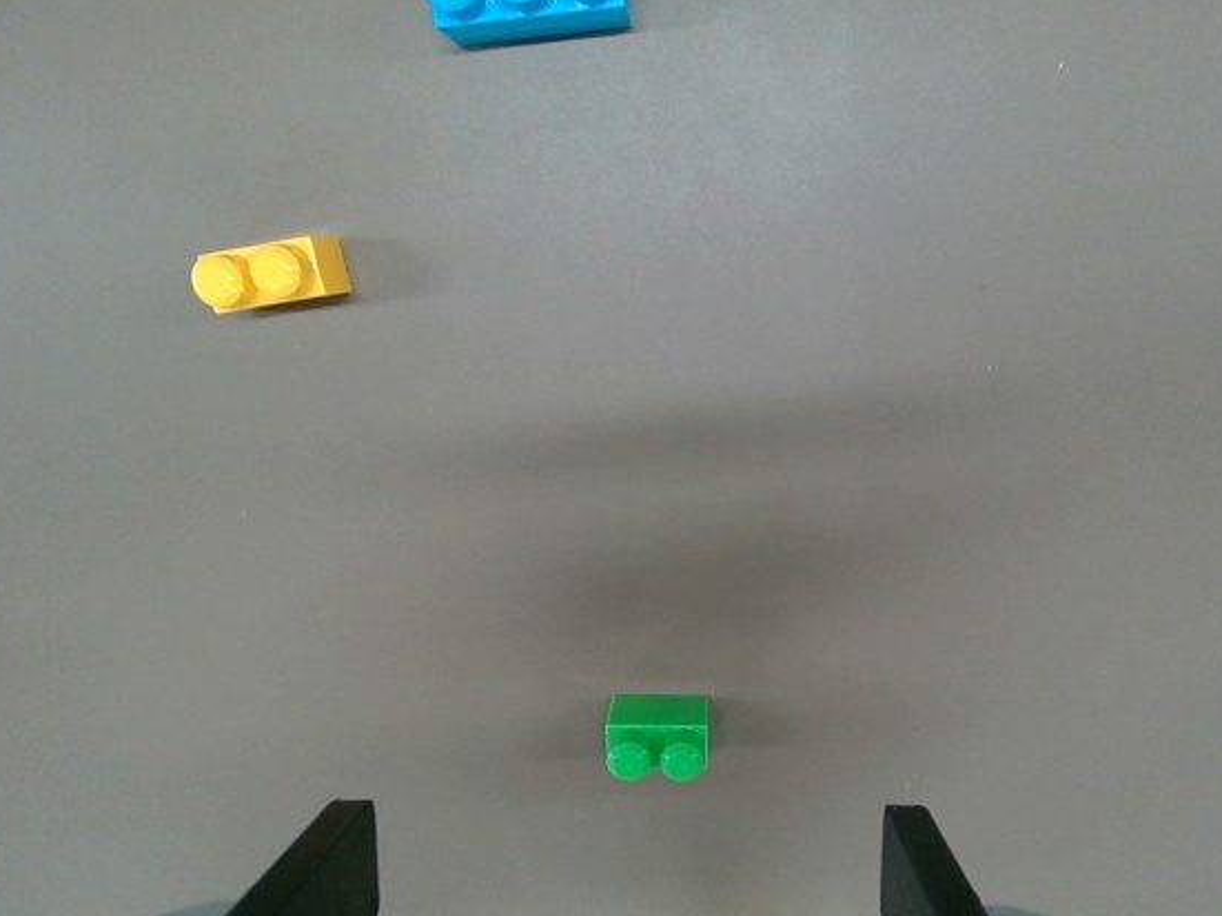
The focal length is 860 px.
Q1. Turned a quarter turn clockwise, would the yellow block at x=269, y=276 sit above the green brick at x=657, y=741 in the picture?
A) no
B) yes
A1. B

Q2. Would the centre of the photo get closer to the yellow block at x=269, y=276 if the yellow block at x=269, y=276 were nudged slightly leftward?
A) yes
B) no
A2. B

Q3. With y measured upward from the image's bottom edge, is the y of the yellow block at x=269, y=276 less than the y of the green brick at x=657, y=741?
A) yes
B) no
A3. B

